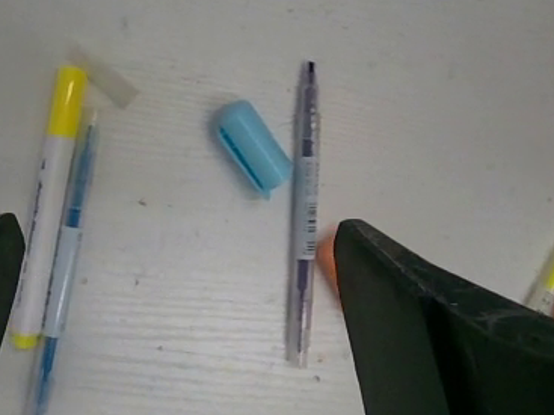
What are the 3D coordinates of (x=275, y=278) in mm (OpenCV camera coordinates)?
(-2, 33, 288)

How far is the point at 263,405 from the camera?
29.2 centimetres

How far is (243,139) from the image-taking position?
0.259 meters

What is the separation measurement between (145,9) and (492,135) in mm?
189

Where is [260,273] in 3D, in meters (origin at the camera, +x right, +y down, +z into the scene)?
(-0.009, 0.031, 0.286)

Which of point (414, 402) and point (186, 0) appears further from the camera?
point (186, 0)

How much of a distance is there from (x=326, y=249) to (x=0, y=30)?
0.588 ft

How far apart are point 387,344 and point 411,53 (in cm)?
22.0

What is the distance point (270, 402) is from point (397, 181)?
12.4 cm

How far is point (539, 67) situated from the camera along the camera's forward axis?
0.328 meters

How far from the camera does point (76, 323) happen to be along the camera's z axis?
0.259 m

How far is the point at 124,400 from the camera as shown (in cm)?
26.9

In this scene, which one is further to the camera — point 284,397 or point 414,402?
point 284,397

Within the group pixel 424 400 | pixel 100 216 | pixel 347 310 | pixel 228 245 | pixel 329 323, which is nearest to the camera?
pixel 424 400

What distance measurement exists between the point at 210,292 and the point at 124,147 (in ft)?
0.256

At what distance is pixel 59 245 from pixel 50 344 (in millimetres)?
44

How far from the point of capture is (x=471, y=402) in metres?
0.081

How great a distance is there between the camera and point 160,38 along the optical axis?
0.260 meters

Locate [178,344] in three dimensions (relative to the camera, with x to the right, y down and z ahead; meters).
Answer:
(-0.046, 0.063, 0.275)

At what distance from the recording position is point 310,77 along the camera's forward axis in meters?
0.281

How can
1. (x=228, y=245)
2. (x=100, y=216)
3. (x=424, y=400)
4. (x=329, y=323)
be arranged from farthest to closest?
(x=329, y=323) > (x=228, y=245) > (x=100, y=216) > (x=424, y=400)

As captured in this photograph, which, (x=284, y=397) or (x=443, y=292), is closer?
(x=443, y=292)

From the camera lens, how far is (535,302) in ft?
1.110
